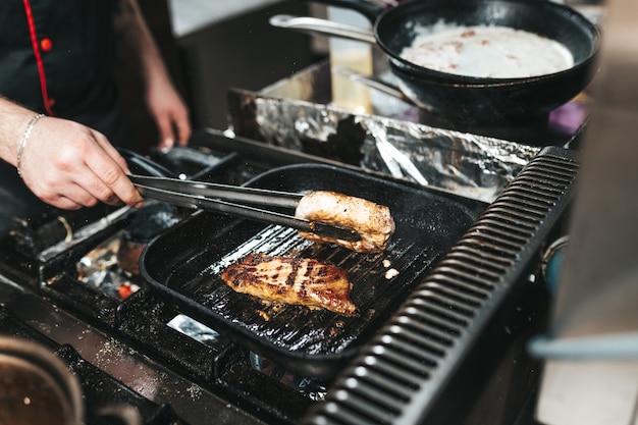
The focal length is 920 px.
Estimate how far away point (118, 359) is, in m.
0.754
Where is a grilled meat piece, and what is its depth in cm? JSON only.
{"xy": [291, 281], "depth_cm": 76.4}
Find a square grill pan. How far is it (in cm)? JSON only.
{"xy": [305, 326], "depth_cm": 75.3}
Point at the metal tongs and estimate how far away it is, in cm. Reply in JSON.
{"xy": [234, 203], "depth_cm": 82.6}
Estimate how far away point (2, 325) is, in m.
0.787
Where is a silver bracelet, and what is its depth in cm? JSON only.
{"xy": [25, 140], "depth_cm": 86.4}
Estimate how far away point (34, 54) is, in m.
1.042
